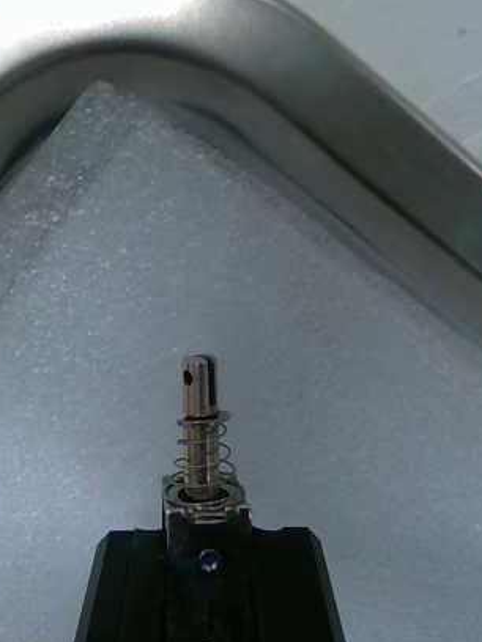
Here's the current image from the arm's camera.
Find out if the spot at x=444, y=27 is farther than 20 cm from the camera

No.

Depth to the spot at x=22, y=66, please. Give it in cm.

Approx. 7.7 cm.

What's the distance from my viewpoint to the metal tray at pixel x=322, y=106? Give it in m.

Approx. 0.083 m.

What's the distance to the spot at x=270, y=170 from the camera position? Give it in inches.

Approx. 4.1 in.

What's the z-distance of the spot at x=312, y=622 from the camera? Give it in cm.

Approx. 8.7 cm.

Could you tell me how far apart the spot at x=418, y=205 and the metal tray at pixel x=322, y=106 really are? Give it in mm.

Approx. 21 mm.

